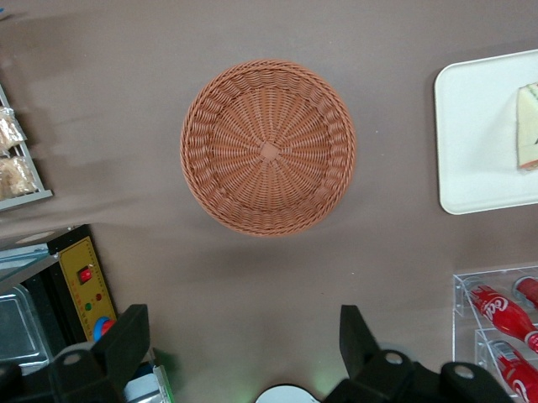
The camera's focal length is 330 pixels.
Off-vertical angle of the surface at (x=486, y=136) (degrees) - 90 degrees
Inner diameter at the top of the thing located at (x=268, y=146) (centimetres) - 27.5 cm
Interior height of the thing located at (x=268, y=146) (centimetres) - 4.2 cm
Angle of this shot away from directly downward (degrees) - 12 degrees
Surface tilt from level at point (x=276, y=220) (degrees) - 54 degrees
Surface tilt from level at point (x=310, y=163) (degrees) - 1 degree
